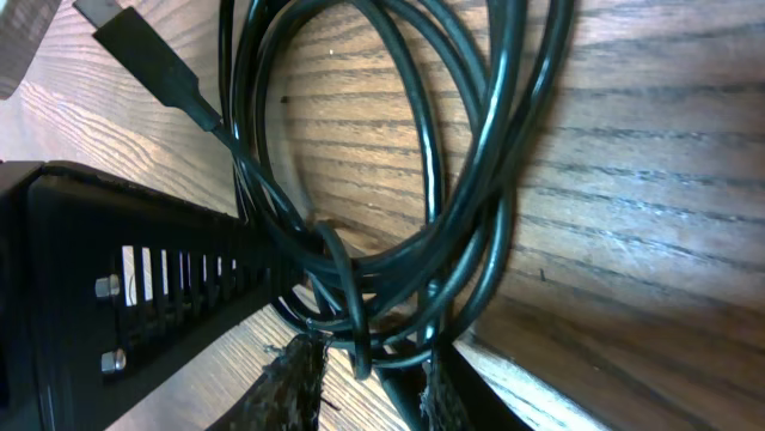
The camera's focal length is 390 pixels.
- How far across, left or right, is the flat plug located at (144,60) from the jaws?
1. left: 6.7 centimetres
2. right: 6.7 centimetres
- 1
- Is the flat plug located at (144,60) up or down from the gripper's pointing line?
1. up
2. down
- 1
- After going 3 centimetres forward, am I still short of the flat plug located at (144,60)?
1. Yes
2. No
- 1
